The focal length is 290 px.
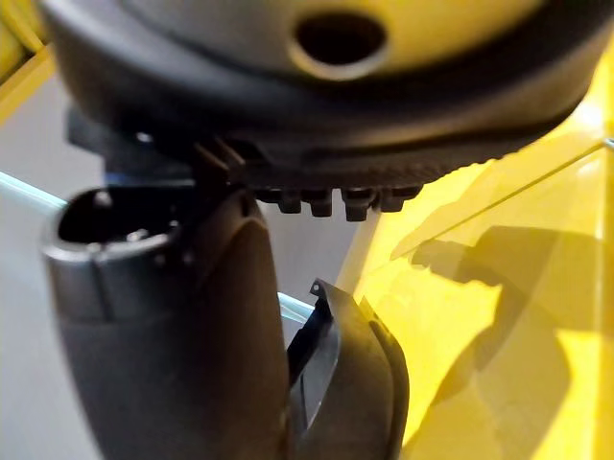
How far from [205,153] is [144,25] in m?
0.025

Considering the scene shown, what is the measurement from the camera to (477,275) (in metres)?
0.154

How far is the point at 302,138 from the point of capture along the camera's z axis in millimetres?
61

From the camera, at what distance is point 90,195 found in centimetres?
4.9

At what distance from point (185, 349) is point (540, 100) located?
0.236ft

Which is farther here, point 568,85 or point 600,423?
point 600,423

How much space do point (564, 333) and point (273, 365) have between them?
0.353ft

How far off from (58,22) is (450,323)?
17.8 cm

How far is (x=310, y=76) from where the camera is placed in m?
0.046

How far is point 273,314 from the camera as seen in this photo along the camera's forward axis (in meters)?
0.064

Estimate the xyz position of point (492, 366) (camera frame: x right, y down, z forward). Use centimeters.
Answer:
(7.5, 5.5, 12.1)

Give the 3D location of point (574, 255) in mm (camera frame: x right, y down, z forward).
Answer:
(105, 8, 115)

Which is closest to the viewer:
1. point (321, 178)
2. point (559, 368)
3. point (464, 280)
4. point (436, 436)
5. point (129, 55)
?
point (129, 55)

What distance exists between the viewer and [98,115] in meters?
0.051

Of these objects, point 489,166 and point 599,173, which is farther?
point 489,166

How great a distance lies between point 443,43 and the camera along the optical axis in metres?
0.042

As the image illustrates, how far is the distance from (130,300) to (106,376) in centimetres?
1.4

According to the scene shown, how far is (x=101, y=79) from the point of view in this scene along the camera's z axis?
4.7cm

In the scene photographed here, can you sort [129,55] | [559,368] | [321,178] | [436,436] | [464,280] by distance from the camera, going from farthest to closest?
[464,280] > [436,436] > [559,368] > [321,178] > [129,55]

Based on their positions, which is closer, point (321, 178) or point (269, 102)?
point (269, 102)

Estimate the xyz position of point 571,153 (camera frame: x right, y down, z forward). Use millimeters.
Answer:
(126, -39, 139)

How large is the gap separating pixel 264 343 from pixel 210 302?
0.018 meters

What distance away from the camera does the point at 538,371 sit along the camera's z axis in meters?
0.105
